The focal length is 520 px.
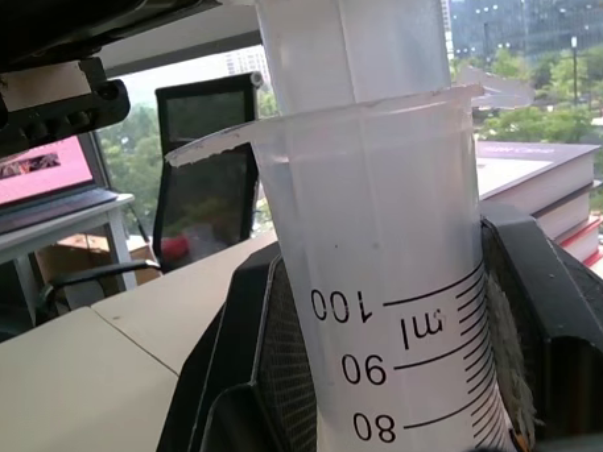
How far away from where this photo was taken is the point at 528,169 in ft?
1.379

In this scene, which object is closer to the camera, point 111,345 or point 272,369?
point 272,369

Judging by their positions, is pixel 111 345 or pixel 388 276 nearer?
pixel 388 276

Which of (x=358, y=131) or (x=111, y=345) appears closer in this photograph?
(x=358, y=131)

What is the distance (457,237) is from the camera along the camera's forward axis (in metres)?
0.076

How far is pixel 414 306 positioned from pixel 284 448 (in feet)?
0.088

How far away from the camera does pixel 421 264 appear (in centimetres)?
7.5

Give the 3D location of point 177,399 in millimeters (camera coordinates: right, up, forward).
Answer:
(-15, -21, 64)

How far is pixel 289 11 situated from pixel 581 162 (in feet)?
1.474

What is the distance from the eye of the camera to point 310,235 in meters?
0.076

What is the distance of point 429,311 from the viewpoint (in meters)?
0.077

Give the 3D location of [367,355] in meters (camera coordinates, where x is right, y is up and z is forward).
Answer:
(0.010, -0.019, 0.079)

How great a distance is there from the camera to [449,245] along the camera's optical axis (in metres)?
0.076

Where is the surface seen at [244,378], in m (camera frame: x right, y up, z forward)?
(-0.007, -0.018, 0.063)

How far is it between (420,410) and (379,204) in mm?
34

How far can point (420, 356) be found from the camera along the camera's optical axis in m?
0.078

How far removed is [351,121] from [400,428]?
0.157 ft

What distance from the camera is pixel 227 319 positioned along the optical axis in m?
0.075

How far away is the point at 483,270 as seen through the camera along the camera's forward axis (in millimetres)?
82

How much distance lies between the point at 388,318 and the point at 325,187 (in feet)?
0.070
